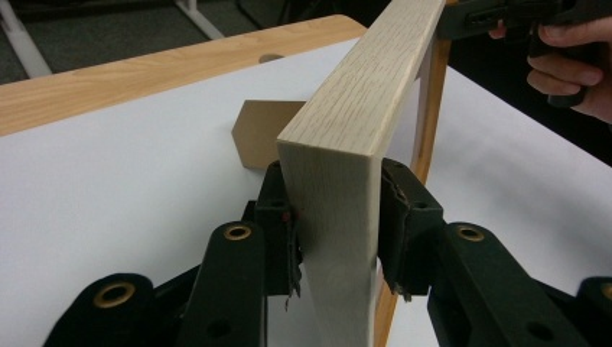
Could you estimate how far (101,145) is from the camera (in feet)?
0.902

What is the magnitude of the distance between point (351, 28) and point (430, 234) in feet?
1.924

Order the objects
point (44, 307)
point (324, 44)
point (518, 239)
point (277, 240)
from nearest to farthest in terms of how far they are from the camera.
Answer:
point (277, 240), point (44, 307), point (518, 239), point (324, 44)

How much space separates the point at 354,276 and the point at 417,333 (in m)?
0.177

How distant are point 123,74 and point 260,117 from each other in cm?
21.5

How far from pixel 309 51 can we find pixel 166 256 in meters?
0.350

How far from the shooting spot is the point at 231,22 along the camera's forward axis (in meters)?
1.691

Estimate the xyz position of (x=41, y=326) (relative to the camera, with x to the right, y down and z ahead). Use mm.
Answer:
(-157, 90, 184)

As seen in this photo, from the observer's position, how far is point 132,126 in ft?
0.971

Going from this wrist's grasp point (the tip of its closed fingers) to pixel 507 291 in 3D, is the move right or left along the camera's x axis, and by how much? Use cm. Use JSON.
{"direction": "right", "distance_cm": 2.5}

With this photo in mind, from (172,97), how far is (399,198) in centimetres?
31.5

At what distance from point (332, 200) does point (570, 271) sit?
343mm

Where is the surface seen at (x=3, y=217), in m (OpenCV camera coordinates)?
(-0.212, 0.031, 0.219)

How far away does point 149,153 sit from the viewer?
0.919ft

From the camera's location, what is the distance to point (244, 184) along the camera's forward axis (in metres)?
0.282

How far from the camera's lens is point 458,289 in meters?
0.061

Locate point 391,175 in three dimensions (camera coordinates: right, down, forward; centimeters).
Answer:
(2.5, 0.1, 9.1)

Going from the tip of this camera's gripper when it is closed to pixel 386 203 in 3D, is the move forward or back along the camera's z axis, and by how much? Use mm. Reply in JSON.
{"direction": "back", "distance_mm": 25}

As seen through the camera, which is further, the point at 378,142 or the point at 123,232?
the point at 123,232

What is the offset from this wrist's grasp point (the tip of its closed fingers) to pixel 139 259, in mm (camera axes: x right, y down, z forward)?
(-128, 53, 107)

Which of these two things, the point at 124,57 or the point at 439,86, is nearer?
the point at 439,86

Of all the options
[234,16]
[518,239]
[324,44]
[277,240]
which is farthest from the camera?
[234,16]

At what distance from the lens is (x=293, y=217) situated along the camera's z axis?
0.279 feet

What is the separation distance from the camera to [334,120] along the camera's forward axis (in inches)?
3.03

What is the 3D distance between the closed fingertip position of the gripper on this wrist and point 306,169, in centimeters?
4.1

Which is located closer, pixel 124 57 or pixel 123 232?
pixel 123 232

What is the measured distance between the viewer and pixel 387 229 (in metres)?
0.087
